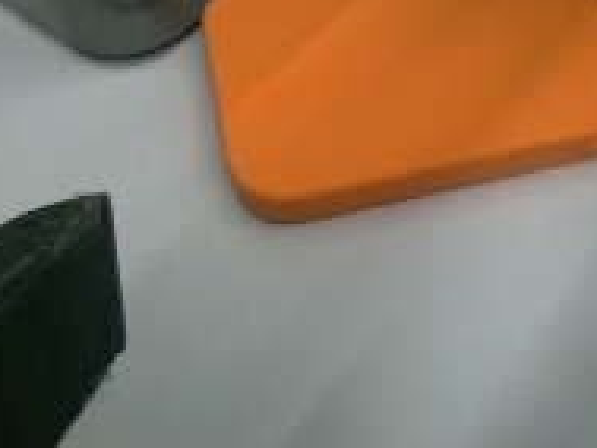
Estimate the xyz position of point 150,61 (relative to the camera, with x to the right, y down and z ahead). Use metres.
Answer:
(-0.040, -0.045, 0.193)

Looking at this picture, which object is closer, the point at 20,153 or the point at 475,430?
the point at 475,430

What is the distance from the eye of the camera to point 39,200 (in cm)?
17.2

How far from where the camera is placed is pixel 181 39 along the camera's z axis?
0.197 meters

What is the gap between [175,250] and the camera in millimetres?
161

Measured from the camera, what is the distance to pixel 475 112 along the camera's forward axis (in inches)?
6.30

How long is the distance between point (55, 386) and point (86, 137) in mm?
110

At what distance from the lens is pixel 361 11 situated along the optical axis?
0.595 feet

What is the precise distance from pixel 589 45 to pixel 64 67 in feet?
0.462

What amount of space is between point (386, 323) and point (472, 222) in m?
0.032

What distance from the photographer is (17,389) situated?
0.074 meters

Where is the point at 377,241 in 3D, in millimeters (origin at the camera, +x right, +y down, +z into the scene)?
(18, 4, 157)

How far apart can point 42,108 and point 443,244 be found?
11.0 centimetres

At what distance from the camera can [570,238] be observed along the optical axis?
0.153 m

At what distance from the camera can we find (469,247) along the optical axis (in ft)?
0.507

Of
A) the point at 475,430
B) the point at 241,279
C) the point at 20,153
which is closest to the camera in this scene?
the point at 475,430

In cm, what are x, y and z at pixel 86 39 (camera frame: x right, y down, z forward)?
(-5.6, -5.0, 19.0)

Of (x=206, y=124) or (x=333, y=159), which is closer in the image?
(x=333, y=159)

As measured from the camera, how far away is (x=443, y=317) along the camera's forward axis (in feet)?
0.480

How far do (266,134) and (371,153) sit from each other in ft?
0.082

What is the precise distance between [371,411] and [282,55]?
0.297 feet

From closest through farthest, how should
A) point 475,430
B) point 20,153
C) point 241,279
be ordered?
1. point 475,430
2. point 241,279
3. point 20,153
